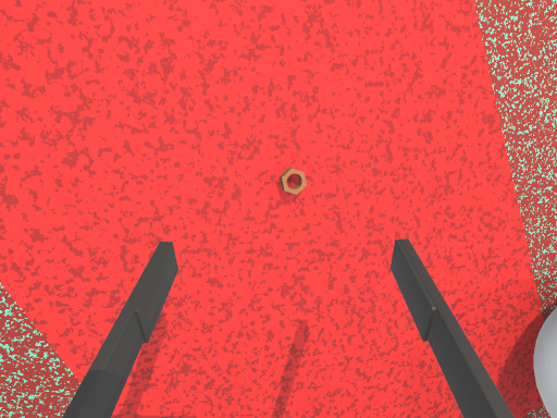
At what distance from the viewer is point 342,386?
233mm

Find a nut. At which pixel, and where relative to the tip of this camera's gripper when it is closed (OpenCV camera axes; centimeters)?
(300, 182), offset (1.0, -3.1, 6.5)

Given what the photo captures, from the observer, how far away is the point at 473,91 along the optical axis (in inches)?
8.02

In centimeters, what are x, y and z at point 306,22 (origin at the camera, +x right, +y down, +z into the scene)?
(1.4, -9.6, 17.4)

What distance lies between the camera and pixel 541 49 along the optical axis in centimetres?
20.7

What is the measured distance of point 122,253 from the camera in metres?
0.18

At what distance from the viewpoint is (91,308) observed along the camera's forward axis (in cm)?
18.4

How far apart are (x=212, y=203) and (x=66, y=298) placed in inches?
3.62

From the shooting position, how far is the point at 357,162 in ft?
0.65

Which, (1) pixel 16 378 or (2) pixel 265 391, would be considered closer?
(1) pixel 16 378

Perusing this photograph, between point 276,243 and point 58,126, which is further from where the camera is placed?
point 276,243

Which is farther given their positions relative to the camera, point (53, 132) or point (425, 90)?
point (425, 90)

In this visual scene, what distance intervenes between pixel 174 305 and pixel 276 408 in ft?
0.33

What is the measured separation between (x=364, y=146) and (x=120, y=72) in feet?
0.44

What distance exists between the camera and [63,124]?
0.530 feet

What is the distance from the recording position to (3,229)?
166 millimetres

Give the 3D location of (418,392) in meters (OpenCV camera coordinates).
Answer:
(0.102, 0.134, 0.249)

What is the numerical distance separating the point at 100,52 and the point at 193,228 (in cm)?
9.5
